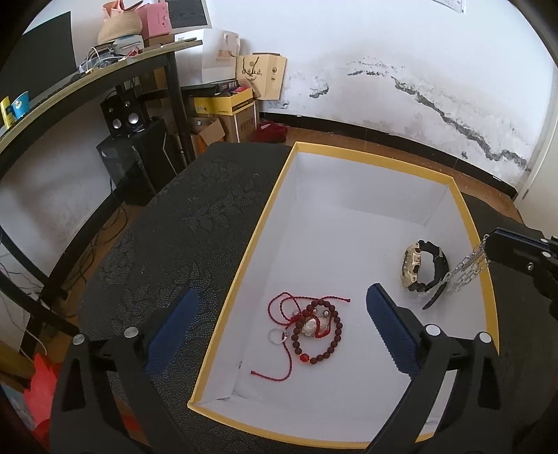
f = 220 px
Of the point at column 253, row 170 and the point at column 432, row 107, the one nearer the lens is the point at column 253, row 170.
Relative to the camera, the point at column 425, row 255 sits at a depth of 27.2 centimeters.
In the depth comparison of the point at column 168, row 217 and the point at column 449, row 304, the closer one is the point at column 449, row 304.
